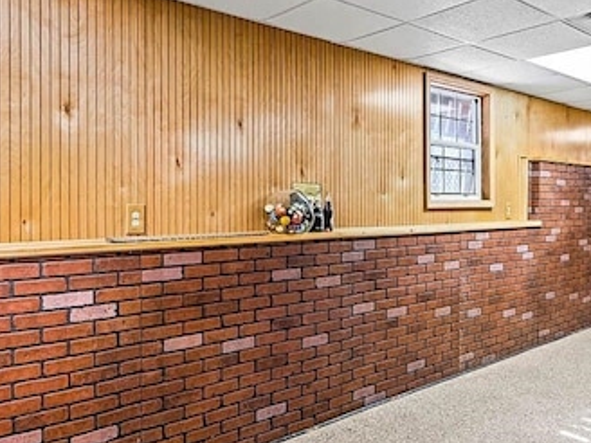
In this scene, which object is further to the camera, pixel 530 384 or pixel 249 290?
pixel 530 384

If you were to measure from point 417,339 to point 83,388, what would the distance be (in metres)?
2.52

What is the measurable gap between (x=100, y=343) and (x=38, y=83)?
4.28 ft

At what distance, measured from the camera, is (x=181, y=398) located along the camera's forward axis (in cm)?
312

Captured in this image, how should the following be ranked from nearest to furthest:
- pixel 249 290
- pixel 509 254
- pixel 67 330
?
pixel 67 330, pixel 249 290, pixel 509 254

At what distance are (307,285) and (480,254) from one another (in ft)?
6.55

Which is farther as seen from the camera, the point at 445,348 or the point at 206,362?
the point at 445,348

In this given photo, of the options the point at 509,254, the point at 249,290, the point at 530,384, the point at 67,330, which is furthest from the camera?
the point at 509,254

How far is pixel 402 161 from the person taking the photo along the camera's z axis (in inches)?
177

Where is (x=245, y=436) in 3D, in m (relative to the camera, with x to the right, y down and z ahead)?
(-0.28, 1.28, 3.36)

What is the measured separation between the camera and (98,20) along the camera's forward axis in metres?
3.04

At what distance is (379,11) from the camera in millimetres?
3375

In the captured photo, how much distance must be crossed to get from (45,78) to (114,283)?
106 cm

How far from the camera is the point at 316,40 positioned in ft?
12.9

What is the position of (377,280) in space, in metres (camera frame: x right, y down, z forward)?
(0.61, 0.43, 4.06)

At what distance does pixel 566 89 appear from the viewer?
5.29 m

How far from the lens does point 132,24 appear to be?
3148mm

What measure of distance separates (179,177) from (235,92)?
25.6 inches

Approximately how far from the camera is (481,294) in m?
4.89

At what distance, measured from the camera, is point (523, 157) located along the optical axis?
5.55 meters

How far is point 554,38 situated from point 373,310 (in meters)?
2.29

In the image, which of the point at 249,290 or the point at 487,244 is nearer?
the point at 249,290

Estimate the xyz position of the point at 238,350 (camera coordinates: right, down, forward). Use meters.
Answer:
(-0.32, 0.76, 3.34)
